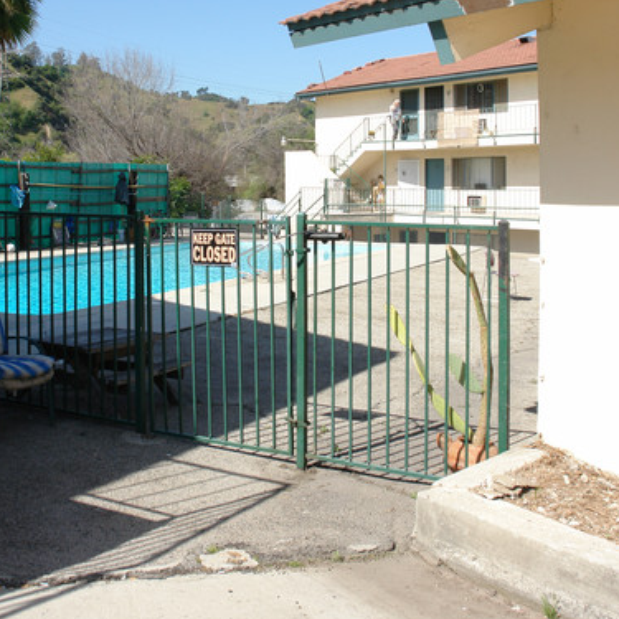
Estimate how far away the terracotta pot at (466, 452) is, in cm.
525.4
